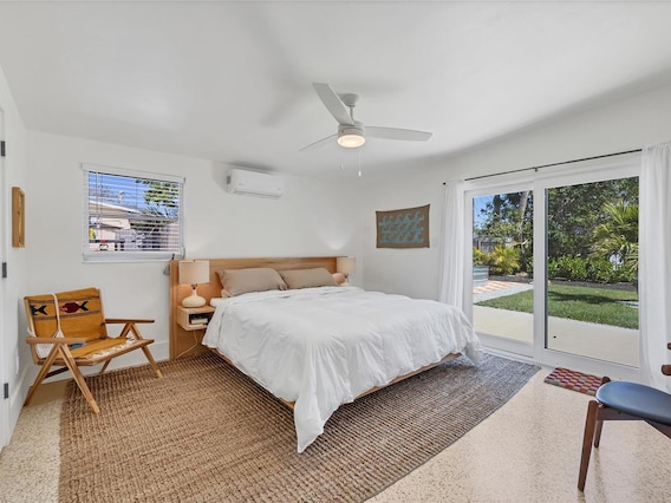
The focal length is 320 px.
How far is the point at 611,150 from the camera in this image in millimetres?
2895

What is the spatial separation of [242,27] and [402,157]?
2665 mm

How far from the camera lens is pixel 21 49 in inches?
72.9

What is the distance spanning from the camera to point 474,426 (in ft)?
7.37

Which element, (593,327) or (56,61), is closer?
(56,61)

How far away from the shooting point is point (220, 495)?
1614mm

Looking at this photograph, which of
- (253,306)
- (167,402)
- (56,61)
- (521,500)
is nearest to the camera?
(521,500)

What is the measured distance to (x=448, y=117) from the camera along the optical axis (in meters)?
2.96

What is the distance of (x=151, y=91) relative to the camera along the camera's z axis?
235 cm

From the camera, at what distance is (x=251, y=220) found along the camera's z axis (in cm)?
429

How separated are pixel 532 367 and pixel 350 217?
10.9ft

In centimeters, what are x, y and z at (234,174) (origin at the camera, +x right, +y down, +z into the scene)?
(-125, -96, 395)

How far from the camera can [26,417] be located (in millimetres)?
2304

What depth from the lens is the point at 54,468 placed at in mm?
1790

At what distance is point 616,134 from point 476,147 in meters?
1.27

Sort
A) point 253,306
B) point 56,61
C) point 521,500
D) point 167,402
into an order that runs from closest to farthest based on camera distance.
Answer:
point 521,500
point 56,61
point 167,402
point 253,306

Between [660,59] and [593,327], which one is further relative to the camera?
[593,327]

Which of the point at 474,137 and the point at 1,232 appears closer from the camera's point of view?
the point at 1,232

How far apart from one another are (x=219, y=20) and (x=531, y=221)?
3.46 m

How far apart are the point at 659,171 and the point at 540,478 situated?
8.40 feet

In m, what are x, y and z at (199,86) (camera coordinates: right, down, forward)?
(-0.99, -1.20, 2.33)

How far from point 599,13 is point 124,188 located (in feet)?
13.6

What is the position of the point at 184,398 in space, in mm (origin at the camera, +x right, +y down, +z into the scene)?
(-1251, 1222, 2655)
